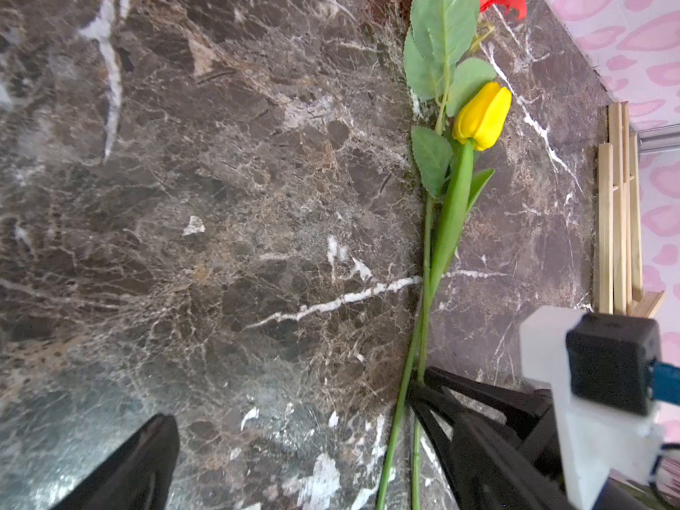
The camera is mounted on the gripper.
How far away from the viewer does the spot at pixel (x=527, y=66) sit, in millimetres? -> 341 mm from the camera.
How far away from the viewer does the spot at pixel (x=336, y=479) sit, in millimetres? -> 217 mm from the camera.
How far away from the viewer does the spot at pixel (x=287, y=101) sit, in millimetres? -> 175 mm from the camera.
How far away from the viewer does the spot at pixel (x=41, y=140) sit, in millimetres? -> 112 mm from the camera.
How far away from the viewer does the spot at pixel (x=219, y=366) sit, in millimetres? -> 161 mm from the camera.
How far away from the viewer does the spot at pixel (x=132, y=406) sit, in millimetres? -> 138 mm from the camera.
